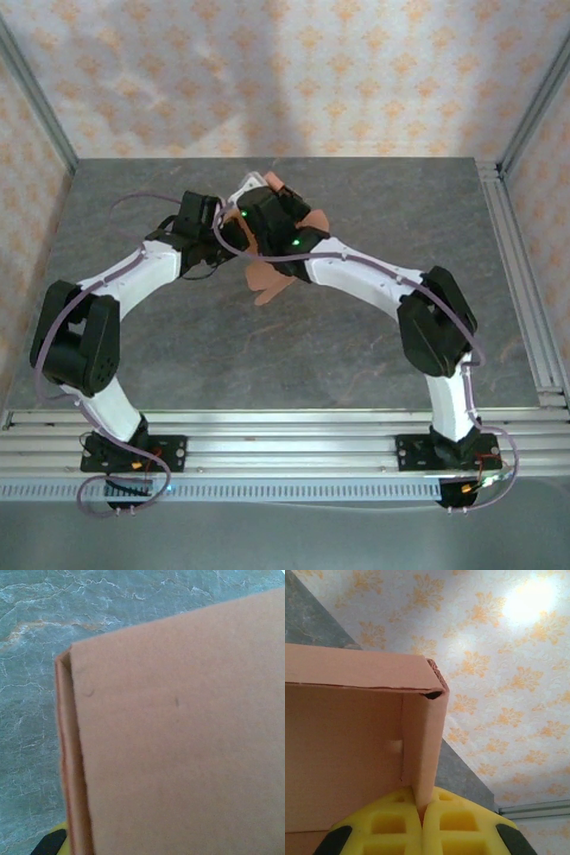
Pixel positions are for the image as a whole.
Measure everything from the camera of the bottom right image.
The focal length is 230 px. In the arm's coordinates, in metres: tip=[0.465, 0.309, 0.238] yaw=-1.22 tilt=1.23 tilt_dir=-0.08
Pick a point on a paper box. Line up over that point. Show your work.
Paper box: pixel (318, 747)
Going straight down, the gripper lands at: (316, 818)
Offset right in the picture ≈ -0.025 m
Offset up in the picture ≈ 0.028 m
Picture right, in the arm's axes = (cos(yaw), sin(yaw)) = (cos(-1.22), sin(-1.22)) = (0.344, -0.939)
Picture up, in the arm's axes = (-sin(yaw), cos(yaw)) = (0.939, 0.344)
Move = offset right · picture right + offset up · picture up = -0.025 · (0.344, -0.939) + 0.028 · (0.939, 0.344) = (0.018, 0.033) m
Goal = tip + move = (0.465, 0.309) + (0.018, 0.033) = (0.483, 0.342) m
Distance to move = √(0.018² + 0.033²) = 0.038 m
Lined up to begin with (within 0.02 m)? 0.038 ≥ 0.02, so no
